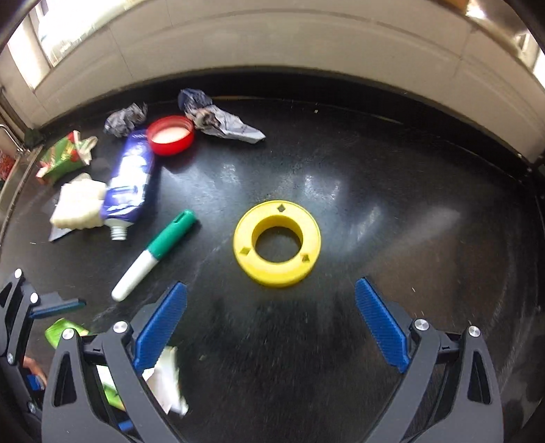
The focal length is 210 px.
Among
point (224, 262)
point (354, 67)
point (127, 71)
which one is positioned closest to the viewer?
point (224, 262)

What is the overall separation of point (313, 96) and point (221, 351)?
0.844ft

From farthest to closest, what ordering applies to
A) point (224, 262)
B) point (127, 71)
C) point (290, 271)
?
point (127, 71), point (224, 262), point (290, 271)

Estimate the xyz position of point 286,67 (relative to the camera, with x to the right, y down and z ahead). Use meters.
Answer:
(0.016, -0.172, 0.196)

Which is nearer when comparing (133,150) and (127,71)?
(133,150)

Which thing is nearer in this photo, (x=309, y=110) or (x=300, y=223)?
(x=300, y=223)

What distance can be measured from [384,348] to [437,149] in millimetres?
227

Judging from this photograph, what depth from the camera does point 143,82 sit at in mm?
231

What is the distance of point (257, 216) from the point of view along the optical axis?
0.458 ft

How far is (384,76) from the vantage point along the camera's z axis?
0.171 meters

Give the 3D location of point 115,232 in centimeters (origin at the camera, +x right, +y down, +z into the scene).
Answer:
(-13.2, 0.9, 14.6)

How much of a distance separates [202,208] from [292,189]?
0.241 ft

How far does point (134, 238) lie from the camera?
0.160m

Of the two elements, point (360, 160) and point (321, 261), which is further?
point (360, 160)

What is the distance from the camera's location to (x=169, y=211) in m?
0.169

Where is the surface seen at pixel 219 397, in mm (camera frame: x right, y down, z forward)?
(-35, 118, 105)

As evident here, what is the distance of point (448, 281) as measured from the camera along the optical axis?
125mm

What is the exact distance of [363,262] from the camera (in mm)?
140

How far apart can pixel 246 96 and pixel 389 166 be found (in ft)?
0.597

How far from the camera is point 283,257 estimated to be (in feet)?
0.475

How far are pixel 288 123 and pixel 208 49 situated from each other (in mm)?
141

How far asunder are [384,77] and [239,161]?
0.605 feet

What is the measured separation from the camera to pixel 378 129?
0.196 meters
